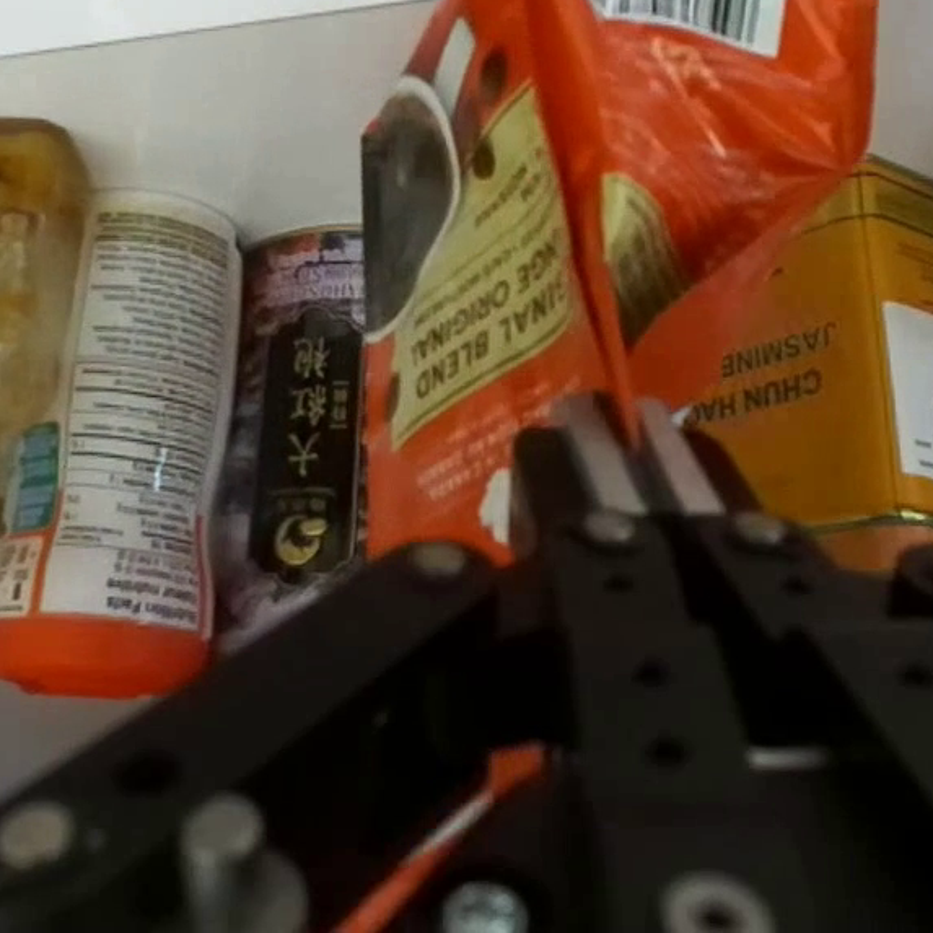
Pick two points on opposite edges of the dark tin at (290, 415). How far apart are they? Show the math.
Real span ≈ 11.0 cm
Edges: (290, 232), (290, 593)
Span in pixels = 593 − 232 = 361 px
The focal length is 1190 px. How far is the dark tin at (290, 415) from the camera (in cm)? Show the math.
Distance from the camera = focal length × real span ÷ span in pixels = 1190 × 11.0 ÷ 361 = 36.3 cm
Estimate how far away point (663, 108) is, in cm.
17.1
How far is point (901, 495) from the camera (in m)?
0.289
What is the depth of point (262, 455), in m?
0.347
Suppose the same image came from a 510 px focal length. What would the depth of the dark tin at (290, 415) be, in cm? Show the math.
Distance from the camera = focal length × real span ÷ span in pixels = 510 × 11.0 ÷ 361 = 15.5 cm
